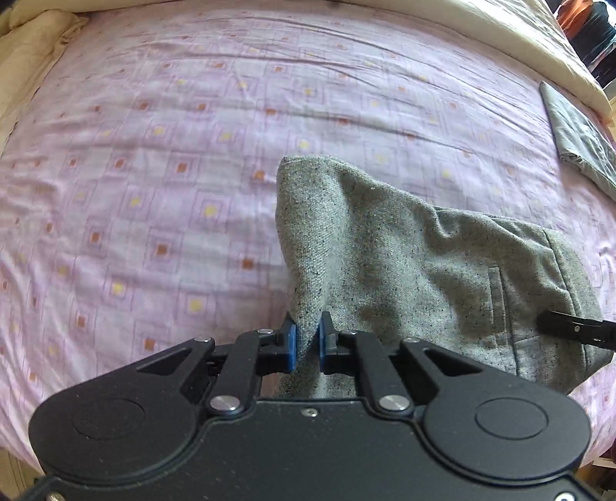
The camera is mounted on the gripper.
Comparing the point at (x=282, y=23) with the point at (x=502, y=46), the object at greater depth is the point at (x=502, y=46).
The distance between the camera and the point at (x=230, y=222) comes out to 9.7 inches.
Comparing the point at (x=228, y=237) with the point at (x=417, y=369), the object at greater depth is the point at (x=228, y=237).
